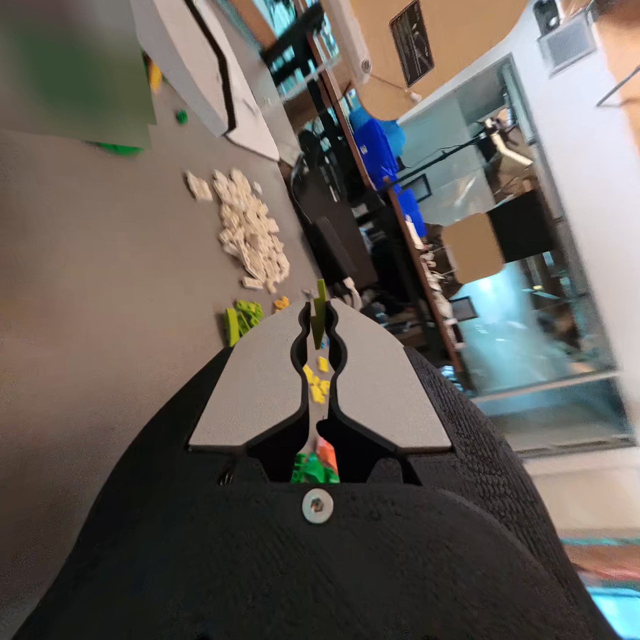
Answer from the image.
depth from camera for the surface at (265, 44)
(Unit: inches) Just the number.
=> 21.3
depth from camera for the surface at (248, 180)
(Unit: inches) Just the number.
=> 12.7
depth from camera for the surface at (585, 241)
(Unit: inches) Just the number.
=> 116.5
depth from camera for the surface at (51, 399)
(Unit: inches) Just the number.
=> 4.2
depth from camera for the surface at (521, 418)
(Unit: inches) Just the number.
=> 166.8
